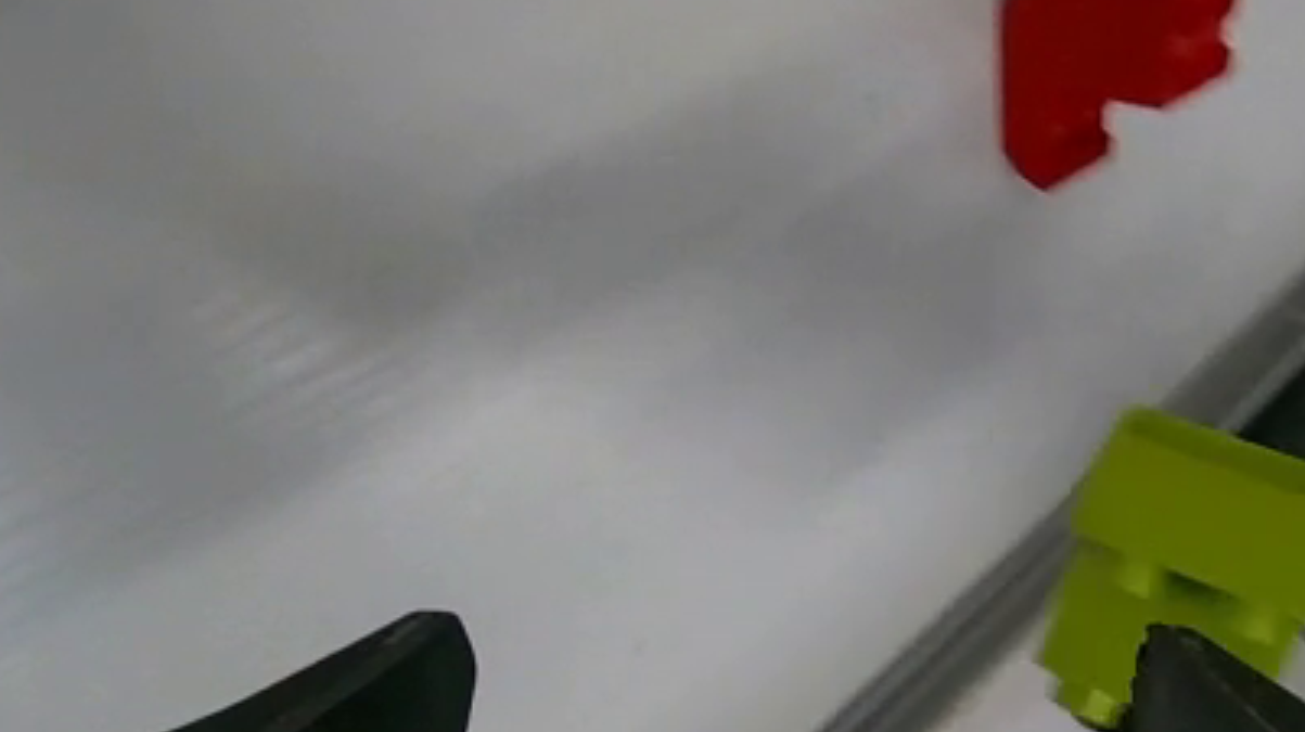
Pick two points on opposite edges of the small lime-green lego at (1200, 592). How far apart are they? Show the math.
True size: about 2.9 cm
Edge pixels: (1076, 551), (1301, 626)
Size in pixels = sqrt((1301 - 1076)^2 + (626 - 551)^2) = 237 px
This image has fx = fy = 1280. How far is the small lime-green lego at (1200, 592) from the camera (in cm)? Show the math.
Depth = focal length * true size / size in pixels = 1280 * 2.9 / 237 = 15.7 cm
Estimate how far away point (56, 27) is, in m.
0.20
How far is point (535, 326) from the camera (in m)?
0.29
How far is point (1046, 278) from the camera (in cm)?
44.2
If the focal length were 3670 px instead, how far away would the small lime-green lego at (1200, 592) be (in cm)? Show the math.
Depth = focal length * true size / size in pixels = 3670 * 2.9 / 237 = 44.9 cm
